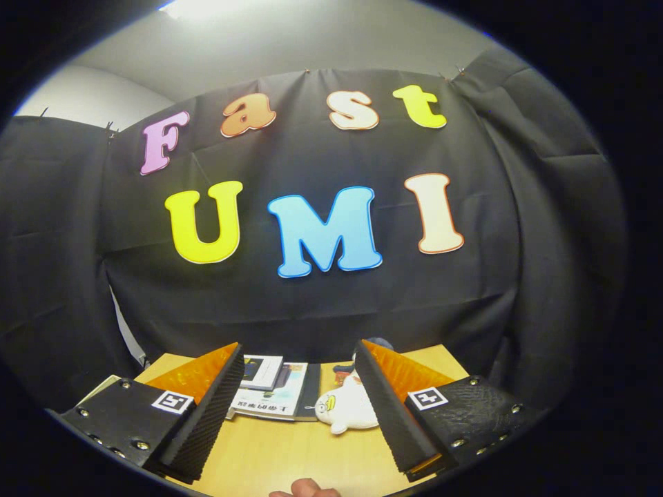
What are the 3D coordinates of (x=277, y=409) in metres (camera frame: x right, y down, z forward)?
(-0.113, 0.450, 0.405)

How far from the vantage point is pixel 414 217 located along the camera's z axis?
73.7cm

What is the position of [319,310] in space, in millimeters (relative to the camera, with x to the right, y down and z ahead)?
(-39, 251, 768)

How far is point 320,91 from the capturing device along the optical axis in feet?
2.376

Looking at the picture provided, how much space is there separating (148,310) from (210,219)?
0.595 metres

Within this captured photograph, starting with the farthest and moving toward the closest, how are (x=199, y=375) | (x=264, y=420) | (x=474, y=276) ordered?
(x=474, y=276), (x=264, y=420), (x=199, y=375)

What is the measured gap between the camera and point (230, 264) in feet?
2.486

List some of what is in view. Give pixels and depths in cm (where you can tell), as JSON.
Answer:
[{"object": "small card", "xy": [260, 372], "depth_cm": 53.4}, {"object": "wooden table", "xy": [280, 455]}, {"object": "white plush toy", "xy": [345, 408], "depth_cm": 38.1}]

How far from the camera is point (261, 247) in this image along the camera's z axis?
0.755 metres

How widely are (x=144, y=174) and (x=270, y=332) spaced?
982 millimetres

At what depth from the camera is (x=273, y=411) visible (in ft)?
1.309

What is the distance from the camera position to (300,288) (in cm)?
76.4

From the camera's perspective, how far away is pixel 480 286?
72.2cm

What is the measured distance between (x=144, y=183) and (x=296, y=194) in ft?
2.365

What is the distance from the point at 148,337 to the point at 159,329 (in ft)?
0.446

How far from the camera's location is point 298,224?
2.454 ft

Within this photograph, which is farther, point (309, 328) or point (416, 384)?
point (309, 328)

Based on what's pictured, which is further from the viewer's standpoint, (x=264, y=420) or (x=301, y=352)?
(x=301, y=352)
